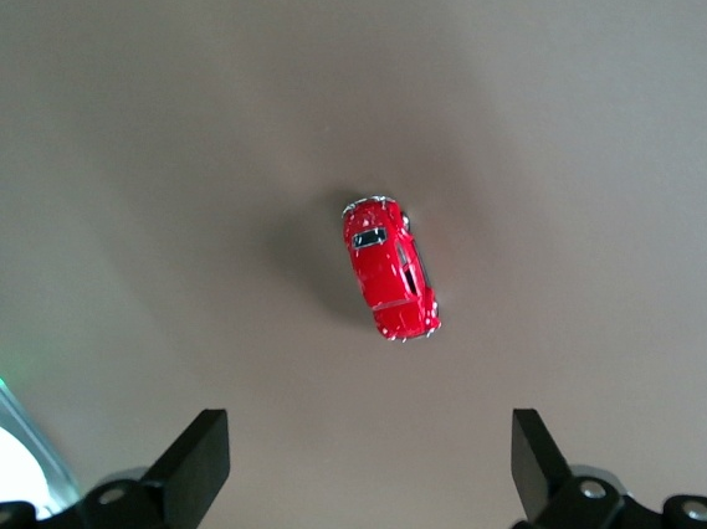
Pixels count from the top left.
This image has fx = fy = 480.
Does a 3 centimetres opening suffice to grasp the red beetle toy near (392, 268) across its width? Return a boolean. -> False
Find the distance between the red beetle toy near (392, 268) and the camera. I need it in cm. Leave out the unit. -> 31.6
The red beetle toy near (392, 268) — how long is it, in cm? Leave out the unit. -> 10.5
